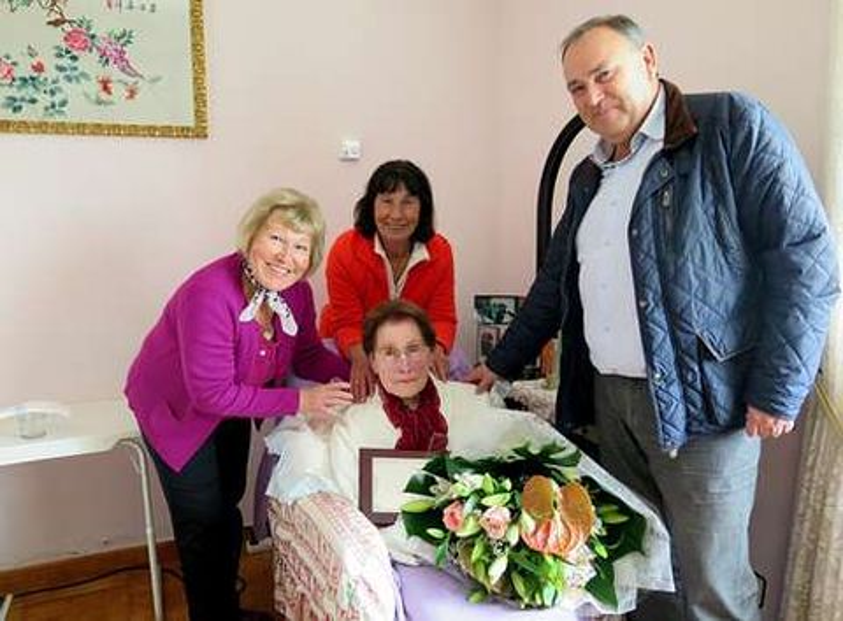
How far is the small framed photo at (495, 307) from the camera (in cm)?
249.4
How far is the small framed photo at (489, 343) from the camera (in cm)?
248.8
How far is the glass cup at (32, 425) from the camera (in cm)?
181.8
